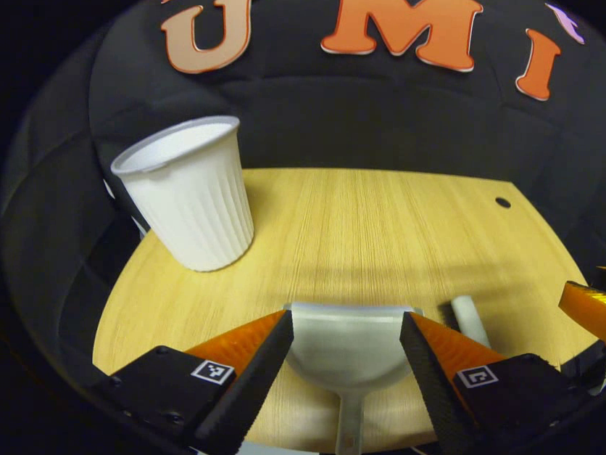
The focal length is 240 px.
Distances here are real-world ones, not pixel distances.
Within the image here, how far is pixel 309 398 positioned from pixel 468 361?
0.515 ft

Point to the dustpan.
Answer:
(346, 347)

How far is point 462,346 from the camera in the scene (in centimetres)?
7.3

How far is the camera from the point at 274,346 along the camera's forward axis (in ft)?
0.328

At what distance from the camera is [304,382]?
165mm

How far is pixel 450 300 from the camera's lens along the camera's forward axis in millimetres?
201

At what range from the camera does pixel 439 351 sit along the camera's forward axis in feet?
0.243

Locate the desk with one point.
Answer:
(375,227)

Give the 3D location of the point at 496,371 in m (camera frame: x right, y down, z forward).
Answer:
(0.062, 0.058, 0.043)

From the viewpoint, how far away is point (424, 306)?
20.3cm

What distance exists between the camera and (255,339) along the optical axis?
10.0cm

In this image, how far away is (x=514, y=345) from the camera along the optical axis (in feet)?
0.444

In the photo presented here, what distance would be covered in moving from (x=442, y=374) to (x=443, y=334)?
3.7cm

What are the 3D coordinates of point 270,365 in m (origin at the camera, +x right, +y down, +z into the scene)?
(-0.019, 0.073, 0.091)

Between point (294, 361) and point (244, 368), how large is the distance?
111 millimetres

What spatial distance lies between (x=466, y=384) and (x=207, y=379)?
0.280 ft
